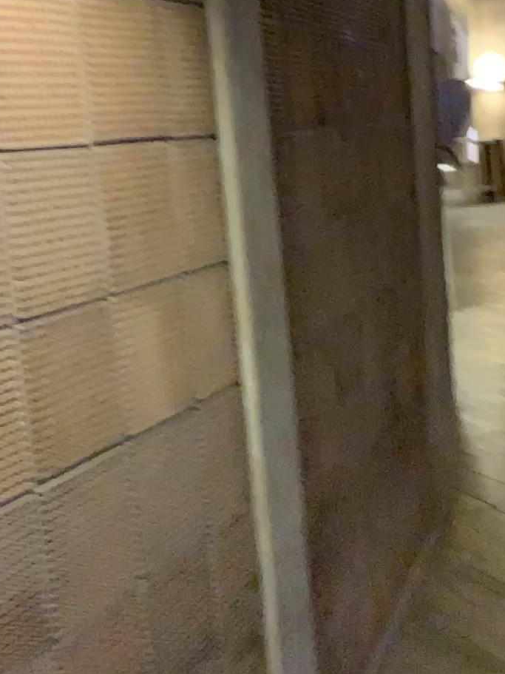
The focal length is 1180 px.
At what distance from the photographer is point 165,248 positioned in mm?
2218

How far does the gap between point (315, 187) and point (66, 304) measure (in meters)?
1.35

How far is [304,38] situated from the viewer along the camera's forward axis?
10.0 feet

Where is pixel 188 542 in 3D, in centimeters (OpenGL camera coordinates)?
(-12, -40, -230)

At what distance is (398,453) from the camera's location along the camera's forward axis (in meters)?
4.17

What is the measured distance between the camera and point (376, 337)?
12.4ft

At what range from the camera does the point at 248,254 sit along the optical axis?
253cm

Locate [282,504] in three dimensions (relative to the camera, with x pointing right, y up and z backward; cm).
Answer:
(7, -38, -267)

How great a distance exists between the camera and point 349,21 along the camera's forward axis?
11.3 ft

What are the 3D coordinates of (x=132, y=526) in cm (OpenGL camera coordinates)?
(-21, -33, -210)

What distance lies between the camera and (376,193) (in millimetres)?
3750

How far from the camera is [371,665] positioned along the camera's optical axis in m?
3.36

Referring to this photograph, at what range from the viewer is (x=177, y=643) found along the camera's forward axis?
2.26 metres
